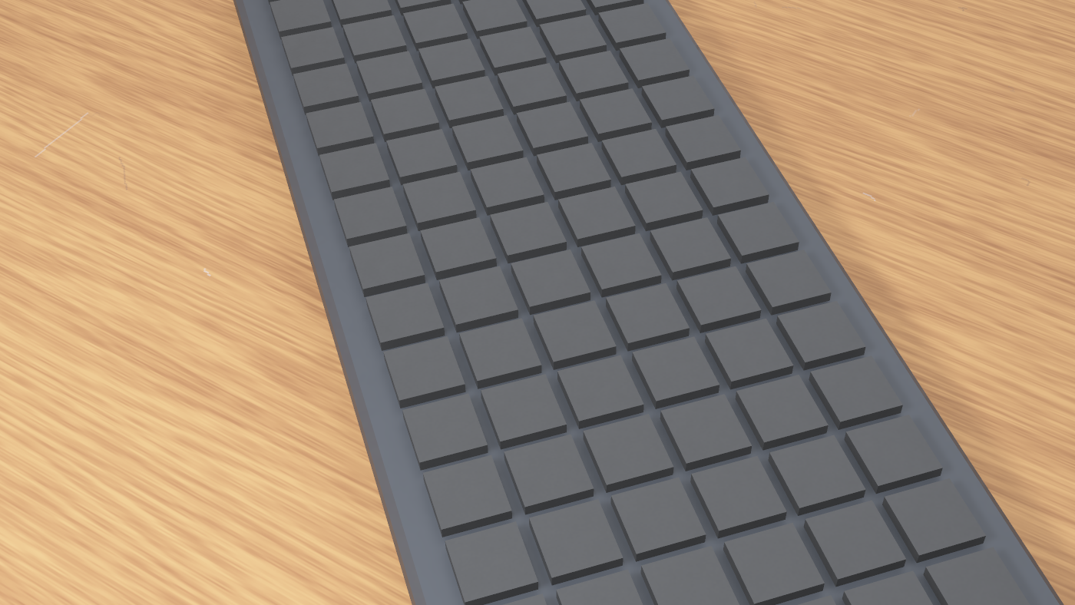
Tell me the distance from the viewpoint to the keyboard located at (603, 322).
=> About 35.1 centimetres from the camera.
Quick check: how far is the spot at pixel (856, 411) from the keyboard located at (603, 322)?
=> My estimate is 6.4 centimetres.
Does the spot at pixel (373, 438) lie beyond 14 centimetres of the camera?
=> Yes.
